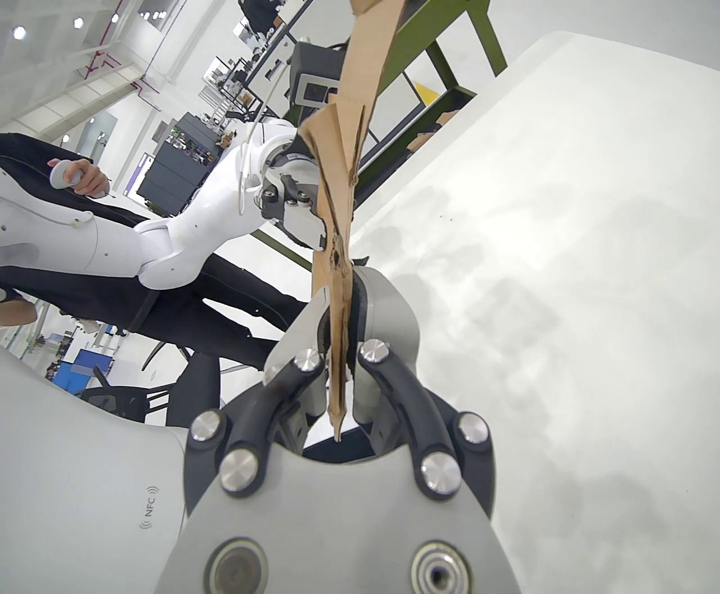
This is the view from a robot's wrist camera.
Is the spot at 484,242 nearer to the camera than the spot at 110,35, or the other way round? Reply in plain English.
When the spot at 110,35 and the spot at 484,242 are compared by distance to the camera, the closer is the spot at 484,242.
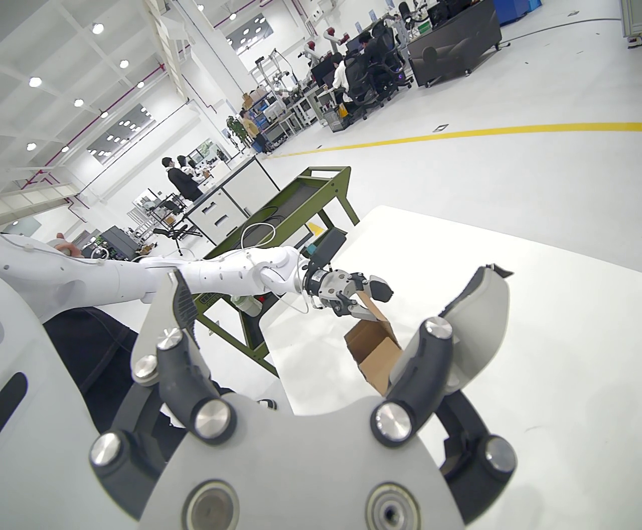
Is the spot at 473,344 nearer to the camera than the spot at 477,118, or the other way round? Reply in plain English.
When the spot at 477,118 and the spot at 473,344 are compared by distance to the camera, the closer is the spot at 473,344.
